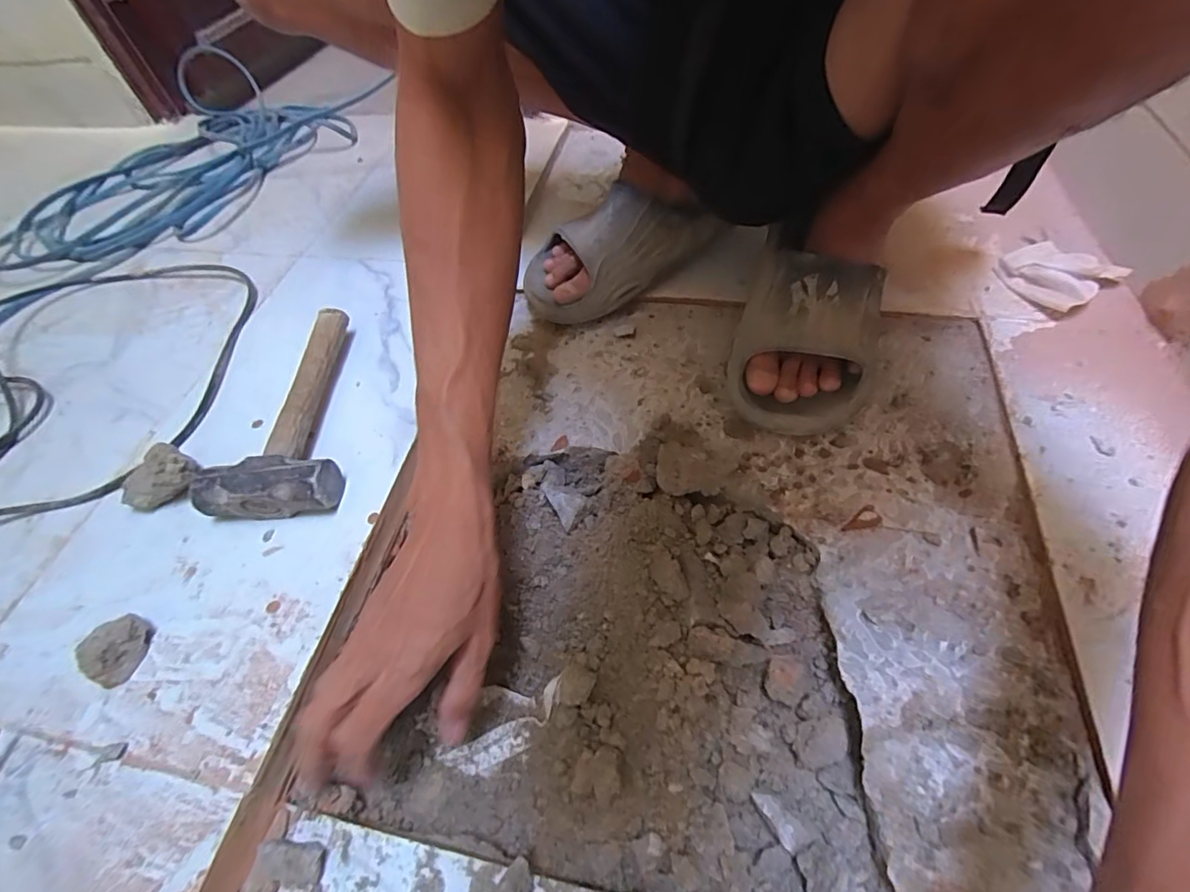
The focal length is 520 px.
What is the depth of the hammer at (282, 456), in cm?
46.5
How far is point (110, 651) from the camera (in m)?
0.346
